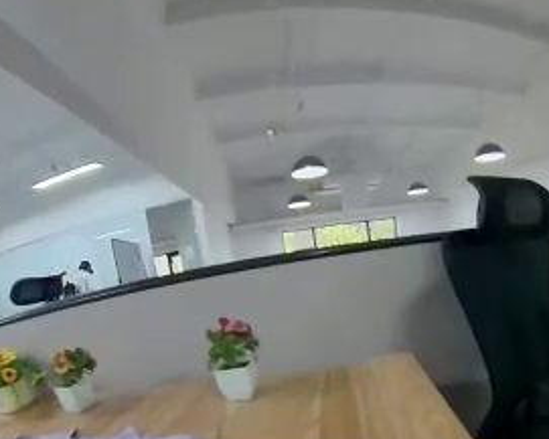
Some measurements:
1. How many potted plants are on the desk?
There are three potted plants on the desk.
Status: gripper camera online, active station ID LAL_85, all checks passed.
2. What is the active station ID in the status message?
LAL_85
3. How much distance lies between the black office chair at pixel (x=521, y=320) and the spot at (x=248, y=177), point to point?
20.3 ft.
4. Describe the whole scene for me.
A wooden desk with small potted flowers stands against a grey partition, with a black high-backed chair at the right. Beyond the partition is a bright white office with hanging lamps, a row of windows and a person in the background at the left.
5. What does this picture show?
It shows an office desk with potted flowers on it, a black chair beside it and a white room with hanging lamps behind a partition.
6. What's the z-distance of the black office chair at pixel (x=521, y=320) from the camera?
1.8 ft.
